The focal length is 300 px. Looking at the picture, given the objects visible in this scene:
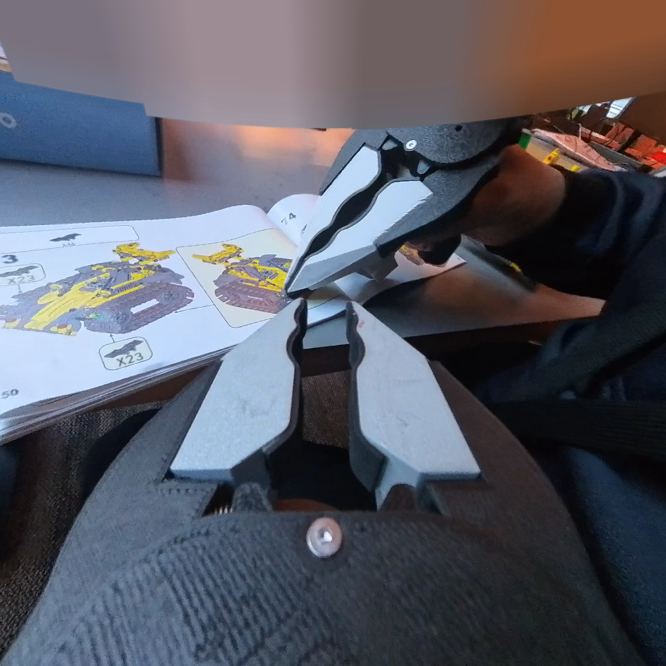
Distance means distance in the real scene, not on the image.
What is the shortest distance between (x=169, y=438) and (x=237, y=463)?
19 mm

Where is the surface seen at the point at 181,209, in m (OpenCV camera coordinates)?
(-0.119, -0.096, 0.228)

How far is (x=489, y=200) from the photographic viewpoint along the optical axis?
194 mm

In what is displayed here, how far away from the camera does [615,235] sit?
0.220 metres

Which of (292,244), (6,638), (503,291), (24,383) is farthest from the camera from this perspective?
(6,638)

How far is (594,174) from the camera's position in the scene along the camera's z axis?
0.216 metres

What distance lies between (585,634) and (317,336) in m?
0.153

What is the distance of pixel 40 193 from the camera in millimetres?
190

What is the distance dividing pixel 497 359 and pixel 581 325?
0.242 ft

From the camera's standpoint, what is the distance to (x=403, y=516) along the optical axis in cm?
5.3

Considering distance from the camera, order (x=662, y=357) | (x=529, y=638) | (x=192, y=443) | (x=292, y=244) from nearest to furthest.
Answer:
(x=529, y=638) < (x=192, y=443) < (x=662, y=357) < (x=292, y=244)

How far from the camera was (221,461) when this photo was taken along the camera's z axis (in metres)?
0.065

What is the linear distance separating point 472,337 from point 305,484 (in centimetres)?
18.2

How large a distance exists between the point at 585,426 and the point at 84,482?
0.855m

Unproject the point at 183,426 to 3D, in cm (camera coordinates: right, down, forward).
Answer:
(-3.7, 2.3, 7.3)

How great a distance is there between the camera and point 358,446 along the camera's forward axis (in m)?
0.073

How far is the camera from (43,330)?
0.420 ft

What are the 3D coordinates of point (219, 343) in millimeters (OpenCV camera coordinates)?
(-60, 5, 152)

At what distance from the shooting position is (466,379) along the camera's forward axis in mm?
265

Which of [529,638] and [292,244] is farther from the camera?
[292,244]

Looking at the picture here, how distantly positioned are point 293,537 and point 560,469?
147 mm

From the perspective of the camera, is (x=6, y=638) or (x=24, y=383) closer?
(x=24, y=383)

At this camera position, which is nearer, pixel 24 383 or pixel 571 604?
pixel 571 604
